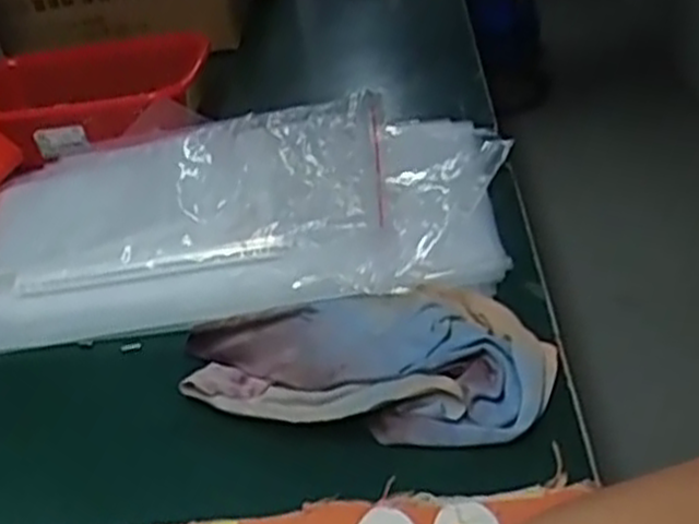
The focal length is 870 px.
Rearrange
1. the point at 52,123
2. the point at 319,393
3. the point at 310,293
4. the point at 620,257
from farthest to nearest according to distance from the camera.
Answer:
the point at 620,257 > the point at 52,123 > the point at 310,293 > the point at 319,393

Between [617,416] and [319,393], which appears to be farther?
[617,416]

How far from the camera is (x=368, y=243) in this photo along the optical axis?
1.661 feet

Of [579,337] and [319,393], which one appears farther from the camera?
[579,337]

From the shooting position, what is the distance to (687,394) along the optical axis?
5.520ft

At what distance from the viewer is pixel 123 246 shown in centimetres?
51.7

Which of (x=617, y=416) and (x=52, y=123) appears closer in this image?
(x=52, y=123)

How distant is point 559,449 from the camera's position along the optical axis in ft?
1.230

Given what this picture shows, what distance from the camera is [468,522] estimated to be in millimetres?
349

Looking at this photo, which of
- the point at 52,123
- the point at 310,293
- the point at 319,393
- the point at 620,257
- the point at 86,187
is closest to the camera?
the point at 319,393

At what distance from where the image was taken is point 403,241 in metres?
0.509

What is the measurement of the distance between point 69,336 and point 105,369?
1.53 inches

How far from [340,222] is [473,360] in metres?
0.138

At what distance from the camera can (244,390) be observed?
16.99 inches

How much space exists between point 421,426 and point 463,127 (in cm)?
29.9

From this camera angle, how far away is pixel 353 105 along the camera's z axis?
615mm

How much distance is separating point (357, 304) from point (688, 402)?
1405 mm

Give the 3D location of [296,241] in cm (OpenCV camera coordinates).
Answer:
(-3.2, -1.2, 52.1)

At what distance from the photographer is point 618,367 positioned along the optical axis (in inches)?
67.91

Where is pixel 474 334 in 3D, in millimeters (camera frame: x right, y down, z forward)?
(61, 35, 425)

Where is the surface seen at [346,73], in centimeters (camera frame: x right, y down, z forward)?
(-0.3, -23.2, 107.0)

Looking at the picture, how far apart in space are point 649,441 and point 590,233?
0.432 m

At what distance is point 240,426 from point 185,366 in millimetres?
61
